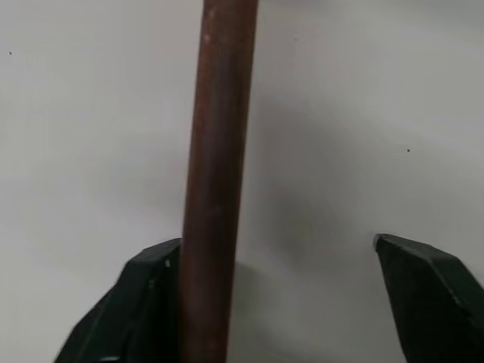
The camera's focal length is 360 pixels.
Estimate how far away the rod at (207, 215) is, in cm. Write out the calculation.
Actual size ≈ 1.1 cm
Opposite edges: (185, 213), (238, 218)
Apparent size = √((238 − 185)² + (218 − 213)²) = 53 px
Distance = focal length × actual size ÷ apparent size = 360 × 1.1 ÷ 53 = 7.5 cm
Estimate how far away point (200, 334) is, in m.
0.072
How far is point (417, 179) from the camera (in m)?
0.115
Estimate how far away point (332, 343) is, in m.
0.102
